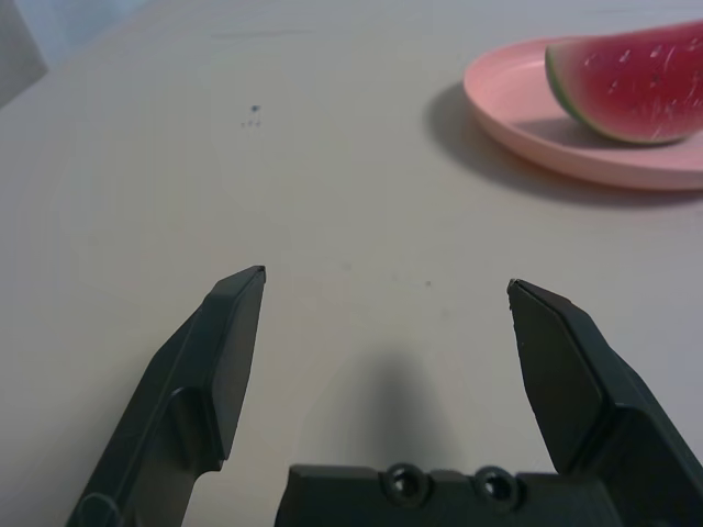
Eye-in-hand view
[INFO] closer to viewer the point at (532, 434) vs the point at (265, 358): point at (532, 434)
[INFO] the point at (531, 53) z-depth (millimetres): 299
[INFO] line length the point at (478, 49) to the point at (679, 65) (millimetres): 170
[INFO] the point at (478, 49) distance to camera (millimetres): 353
